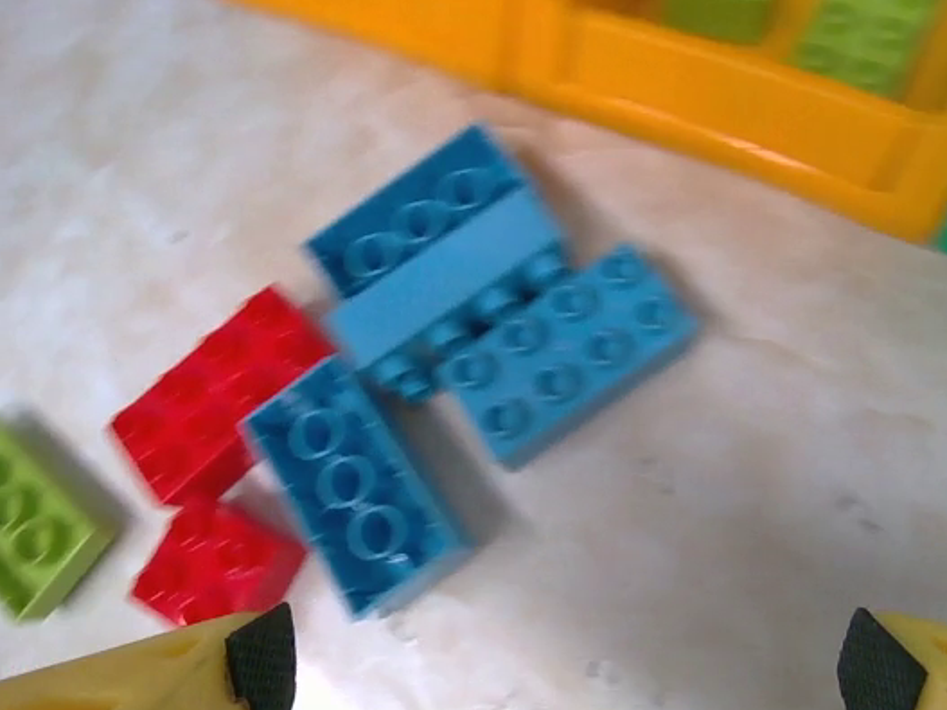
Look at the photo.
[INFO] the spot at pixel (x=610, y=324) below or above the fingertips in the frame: above
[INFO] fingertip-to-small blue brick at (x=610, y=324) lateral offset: right by 13mm
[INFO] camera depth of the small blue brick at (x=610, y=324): 186mm
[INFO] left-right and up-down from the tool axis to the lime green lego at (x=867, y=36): right by 89mm, then up by 74mm
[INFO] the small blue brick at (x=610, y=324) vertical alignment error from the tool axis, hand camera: up by 5mm
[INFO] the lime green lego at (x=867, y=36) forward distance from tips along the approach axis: 158mm
